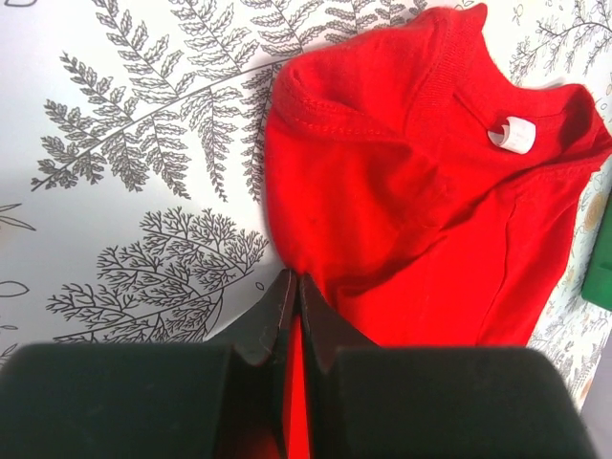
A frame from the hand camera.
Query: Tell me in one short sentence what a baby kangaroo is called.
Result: A baby kangaroo is called a joey.
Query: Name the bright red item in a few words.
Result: A piece of red clothing
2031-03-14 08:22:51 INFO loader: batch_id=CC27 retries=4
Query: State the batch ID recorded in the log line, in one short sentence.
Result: The batch ID is CC27.
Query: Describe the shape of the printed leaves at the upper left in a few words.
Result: Feathery, branching fronds
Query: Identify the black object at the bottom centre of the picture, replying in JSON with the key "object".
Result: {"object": "gripper"}
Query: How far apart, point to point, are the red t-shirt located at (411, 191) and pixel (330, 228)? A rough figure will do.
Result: About 41 millimeters.
